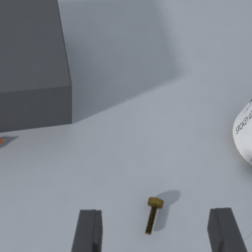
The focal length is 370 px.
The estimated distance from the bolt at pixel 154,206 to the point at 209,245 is 4 cm.
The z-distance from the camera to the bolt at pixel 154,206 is 22 cm.
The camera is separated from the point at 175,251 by 22 cm.
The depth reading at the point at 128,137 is 25 cm.
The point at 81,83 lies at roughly 26 cm from the camera.
